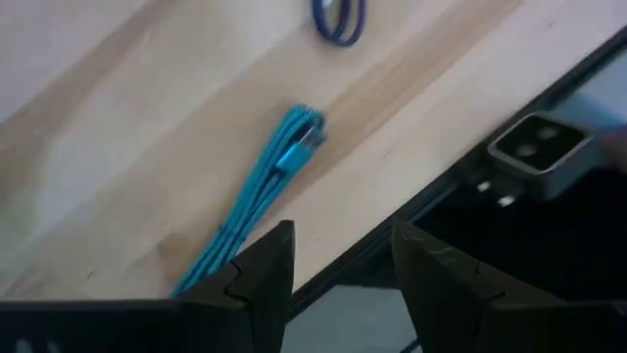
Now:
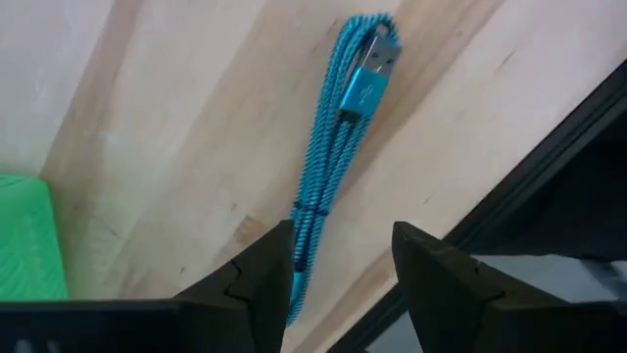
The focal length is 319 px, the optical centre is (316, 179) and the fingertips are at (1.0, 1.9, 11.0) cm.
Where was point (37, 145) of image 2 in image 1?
out of view
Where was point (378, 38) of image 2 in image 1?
[313, 127]
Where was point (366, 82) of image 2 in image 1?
[296, 154]
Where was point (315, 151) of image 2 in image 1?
[247, 194]
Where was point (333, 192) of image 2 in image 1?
[254, 224]
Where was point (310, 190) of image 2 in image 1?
[237, 219]
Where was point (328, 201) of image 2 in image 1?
[248, 230]
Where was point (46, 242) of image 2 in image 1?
out of view
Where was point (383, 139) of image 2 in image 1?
[293, 193]
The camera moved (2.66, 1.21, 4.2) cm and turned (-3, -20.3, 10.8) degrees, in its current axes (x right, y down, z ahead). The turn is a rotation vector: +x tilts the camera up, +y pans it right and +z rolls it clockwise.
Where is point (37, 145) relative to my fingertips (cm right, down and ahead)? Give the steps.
In image 1: out of view, so can't triangulate
Estimated depth ≈ 14.1 cm
Right of the camera ≈ -12.5 cm
Down from the camera ≈ -1.5 cm
From the fingertips = (right, down, depth) - fingertips = (-12.5, -1.5, 14.1) - (1.0, 1.9, 11.0) = (-13.5, -3.4, 3.1) cm
Between the fingers? no
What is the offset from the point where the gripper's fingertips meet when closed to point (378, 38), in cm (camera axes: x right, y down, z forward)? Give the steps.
In image 1: (313, 127)
Lens distortion: small
Corrected for the turn = (313, 127) rotated by (3, 20.3, -10.8) degrees = (418, 97)
Shift in y = 97 - 38 = 59 px
Pixels from centre = 97 - 179 = -82 px
Depth = (focal length · move down - pixels from centre · move ahead) / shift = (319 · 1.21 - (-82) · 4.2) / 59 = (385.99 - (-344.4)) / 59 = 730.39 / 59 = 12.4 cm
Right of the camera = (x - centre x) · depth / focal length = (378 - 316) · 12.4 / 319 = 2.4 cm
Down from the camera = (y - centre y) · depth / focal length = (38 - 179) · 12.4 / 319 = -5.5 cm
From the fingertips = (right, down, depth) - fingertips = (2.4, -5.5, 12.4) - (1.0, 1.9, 11.0) = (1.4, -7.4, 1.4) cm
Between the fingers? no
